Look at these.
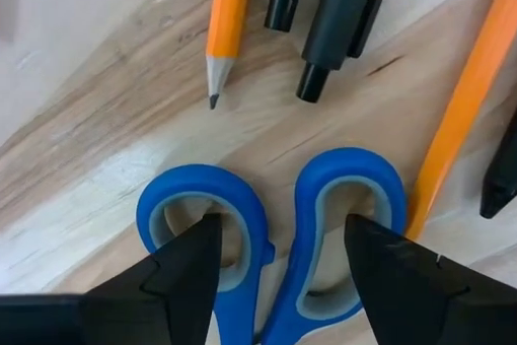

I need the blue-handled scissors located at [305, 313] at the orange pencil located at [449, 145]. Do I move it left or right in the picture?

right

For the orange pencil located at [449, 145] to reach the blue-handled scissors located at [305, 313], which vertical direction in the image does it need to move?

down

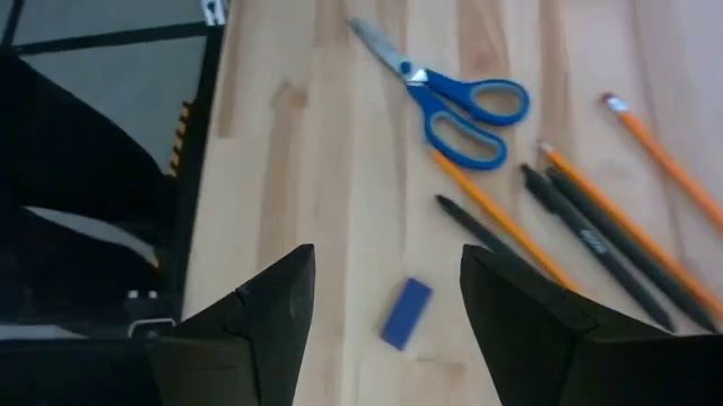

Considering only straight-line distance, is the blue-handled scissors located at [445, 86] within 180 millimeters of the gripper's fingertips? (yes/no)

no

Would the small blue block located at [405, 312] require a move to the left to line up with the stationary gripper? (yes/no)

yes

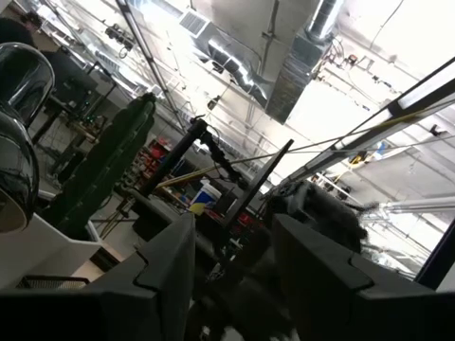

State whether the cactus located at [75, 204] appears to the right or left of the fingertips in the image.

left

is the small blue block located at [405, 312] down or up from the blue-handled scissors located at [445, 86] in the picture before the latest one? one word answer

down

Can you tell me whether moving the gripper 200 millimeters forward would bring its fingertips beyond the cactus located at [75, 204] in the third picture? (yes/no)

no

